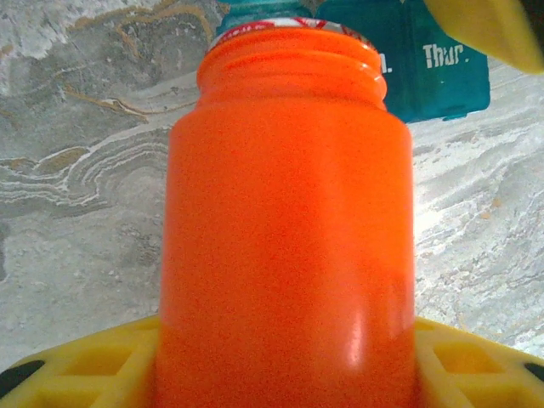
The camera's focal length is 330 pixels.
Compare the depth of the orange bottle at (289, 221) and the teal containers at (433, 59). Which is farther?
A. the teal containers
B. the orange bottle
A
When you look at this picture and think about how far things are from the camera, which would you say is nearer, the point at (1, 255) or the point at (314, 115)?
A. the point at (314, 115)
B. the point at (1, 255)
A
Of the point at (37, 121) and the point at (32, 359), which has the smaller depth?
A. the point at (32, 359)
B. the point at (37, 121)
A
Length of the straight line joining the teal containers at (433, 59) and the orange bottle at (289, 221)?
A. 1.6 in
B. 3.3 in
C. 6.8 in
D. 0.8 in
B
